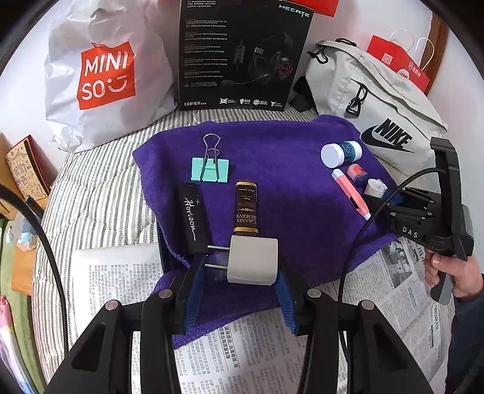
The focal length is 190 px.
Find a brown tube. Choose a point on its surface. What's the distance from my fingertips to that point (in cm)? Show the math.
Where the fingertips would meet: at (238, 259), depth ~ 13.1 cm
Brown tube: at (246, 208), depth ~ 18.5 cm
Forward = object depth - fingertip depth = 18.5 - 13.1 = 5.4 cm
Right of the fingertips ~ 0.7 cm
Down from the fingertips ~ -3.7 cm
Straight-line distance = sqrt(forward**2 + right**2 + down**2) = sqrt(5.4**2 + 0.7**2 + (-3.7)**2) = 6.6 cm
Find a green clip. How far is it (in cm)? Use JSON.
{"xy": [211, 170], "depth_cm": 20.2}
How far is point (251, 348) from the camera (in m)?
0.128
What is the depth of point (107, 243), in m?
0.160
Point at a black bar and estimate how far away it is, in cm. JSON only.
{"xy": [192, 218], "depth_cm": 17.1}
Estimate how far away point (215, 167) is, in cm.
20.1
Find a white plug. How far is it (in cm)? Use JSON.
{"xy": [253, 261], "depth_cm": 10.1}
